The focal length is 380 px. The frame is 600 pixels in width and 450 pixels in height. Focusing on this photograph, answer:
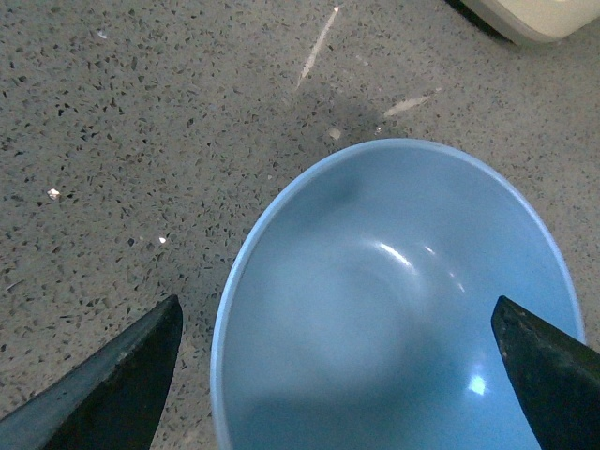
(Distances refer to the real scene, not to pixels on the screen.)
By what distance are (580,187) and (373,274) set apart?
178 millimetres

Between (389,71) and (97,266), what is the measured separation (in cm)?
16.7

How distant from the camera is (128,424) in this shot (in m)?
0.07

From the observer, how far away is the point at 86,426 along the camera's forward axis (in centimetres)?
6.3

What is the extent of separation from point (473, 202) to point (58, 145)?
0.496ft

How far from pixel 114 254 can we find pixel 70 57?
0.07m

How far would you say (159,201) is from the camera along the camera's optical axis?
0.14 m

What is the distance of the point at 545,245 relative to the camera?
132mm

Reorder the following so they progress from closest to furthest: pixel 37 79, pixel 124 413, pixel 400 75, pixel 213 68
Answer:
1. pixel 124 413
2. pixel 37 79
3. pixel 213 68
4. pixel 400 75

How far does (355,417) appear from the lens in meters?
0.14

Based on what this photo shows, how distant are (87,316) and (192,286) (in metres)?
0.04

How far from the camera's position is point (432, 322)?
0.16 m

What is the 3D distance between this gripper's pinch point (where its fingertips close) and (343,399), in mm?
62

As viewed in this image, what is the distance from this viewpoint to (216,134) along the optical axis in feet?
0.51

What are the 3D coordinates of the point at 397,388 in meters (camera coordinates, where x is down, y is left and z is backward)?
(0.065, -0.040, -0.153)

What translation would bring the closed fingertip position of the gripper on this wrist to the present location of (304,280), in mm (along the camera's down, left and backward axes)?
(-1, 7, -47)

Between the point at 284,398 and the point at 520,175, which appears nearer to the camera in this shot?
the point at 284,398

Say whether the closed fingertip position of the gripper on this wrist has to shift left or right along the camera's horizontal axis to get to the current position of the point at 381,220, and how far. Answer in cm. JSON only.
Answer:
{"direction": "right", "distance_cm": 2.5}

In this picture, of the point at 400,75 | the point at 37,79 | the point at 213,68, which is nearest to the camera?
the point at 37,79

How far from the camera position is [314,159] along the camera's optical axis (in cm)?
17.0

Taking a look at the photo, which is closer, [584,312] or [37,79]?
[37,79]

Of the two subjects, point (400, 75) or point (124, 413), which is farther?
point (400, 75)

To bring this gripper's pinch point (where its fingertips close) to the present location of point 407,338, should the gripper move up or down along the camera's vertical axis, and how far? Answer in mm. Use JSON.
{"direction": "down", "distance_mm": 25}

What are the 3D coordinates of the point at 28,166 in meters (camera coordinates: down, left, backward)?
(-0.022, 0.092, -0.125)

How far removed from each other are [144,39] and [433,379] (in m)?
0.18

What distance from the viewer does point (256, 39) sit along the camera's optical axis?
6.71 inches

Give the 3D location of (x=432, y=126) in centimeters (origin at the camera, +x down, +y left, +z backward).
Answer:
(-5.7, -7.2, -20.2)
